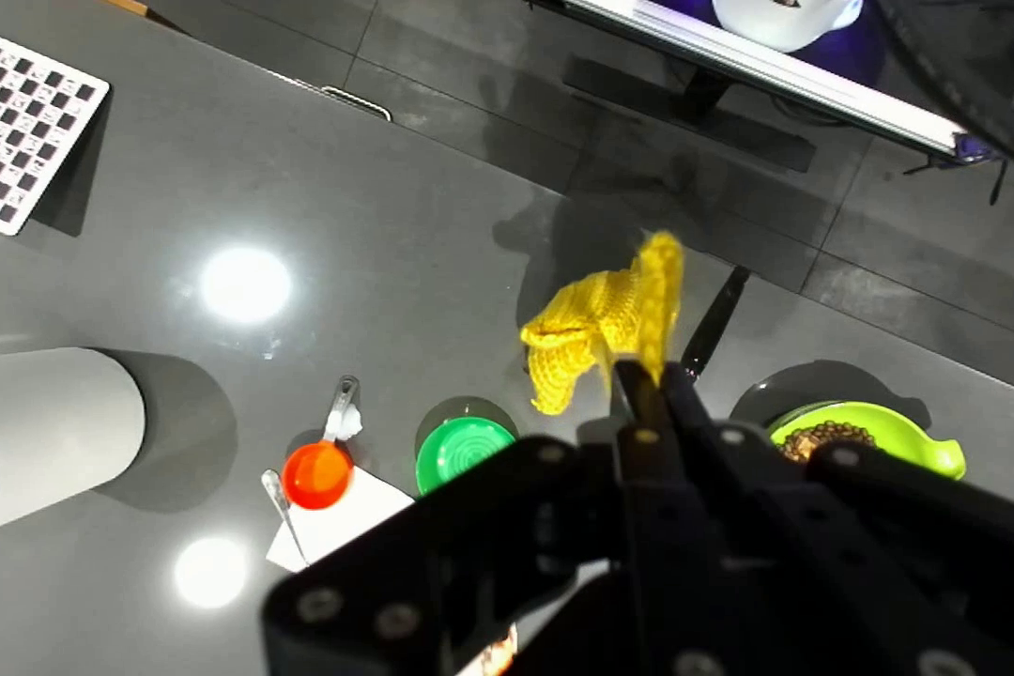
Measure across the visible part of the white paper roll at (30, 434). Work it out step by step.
True span ≈ 15.9 cm
Endpoints: (21, 353), (40, 510)
Span in the image = √((40 - 21)² + (510 - 353)²) = 158 px
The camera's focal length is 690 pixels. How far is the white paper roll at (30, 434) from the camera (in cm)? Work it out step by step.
Distance = focal length · true span / span in the image = 690 · 15.9 / 158 = 69.4 cm
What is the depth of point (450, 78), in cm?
170.0
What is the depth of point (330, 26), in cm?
171.4
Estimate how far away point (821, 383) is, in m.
0.749
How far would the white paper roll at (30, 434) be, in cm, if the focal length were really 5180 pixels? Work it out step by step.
Distance = focal length · true span / span in the image = 5180 · 15.9 / 158 = 521.3 cm
